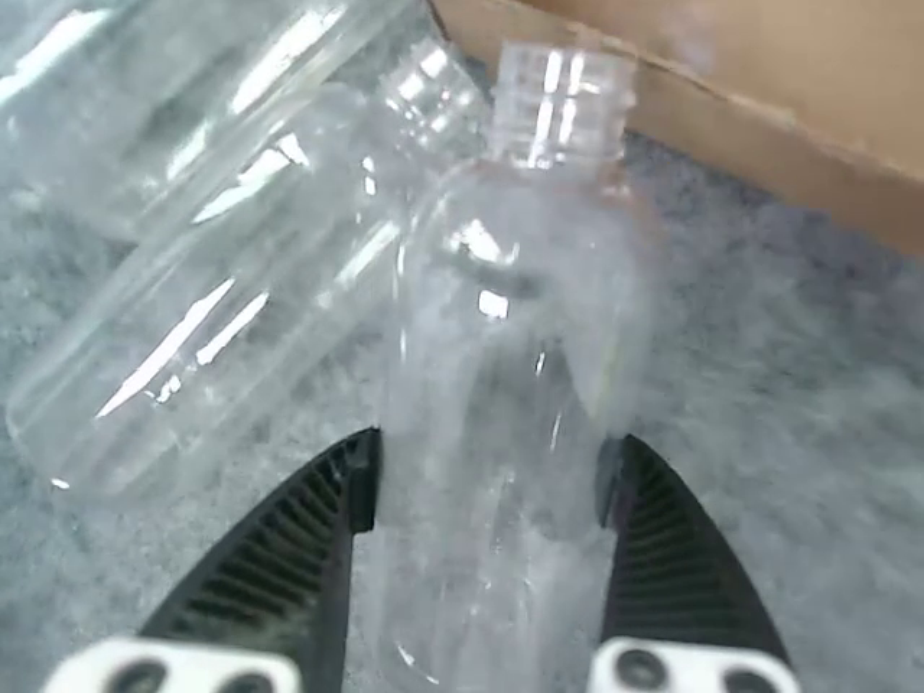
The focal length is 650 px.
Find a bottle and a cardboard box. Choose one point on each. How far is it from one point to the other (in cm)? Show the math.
Bottle: at (527, 256), depth ~ 13.6 cm
Cardboard box: at (794, 94), depth ~ 14.9 cm
Offset in the image plane ~ 7.3 cm
Depth offset = 14.9 - 13.6 = 1.3 cm
Total distance = sqrt(offset in the image plane**2 + depth offset**2) = sqrt(7.3**2 + 1.3**2) = 7.4 cm
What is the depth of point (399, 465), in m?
0.146
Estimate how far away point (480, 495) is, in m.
0.147
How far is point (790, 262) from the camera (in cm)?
14.7
